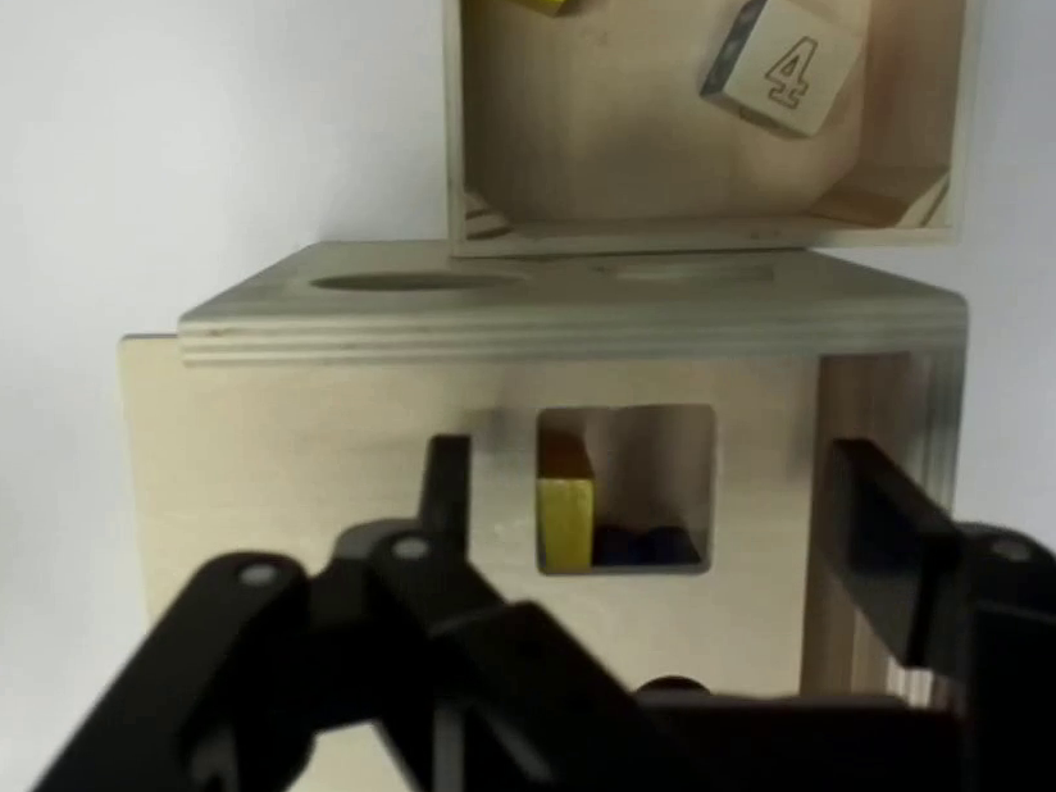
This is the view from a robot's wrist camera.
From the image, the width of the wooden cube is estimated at 3.7 cm.
